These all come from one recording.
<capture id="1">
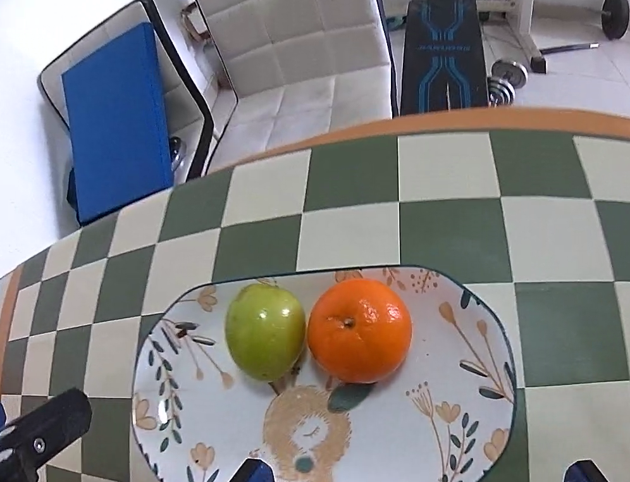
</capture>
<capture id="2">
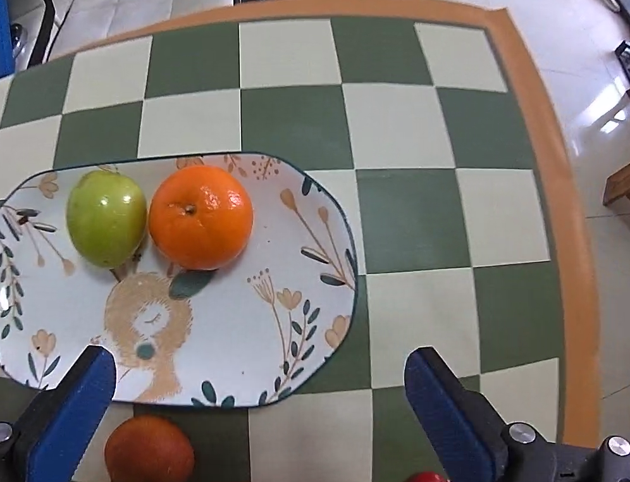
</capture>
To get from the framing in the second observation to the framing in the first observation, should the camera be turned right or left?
left

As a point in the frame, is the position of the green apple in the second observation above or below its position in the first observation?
above

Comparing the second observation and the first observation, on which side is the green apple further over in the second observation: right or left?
left

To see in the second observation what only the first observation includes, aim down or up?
up

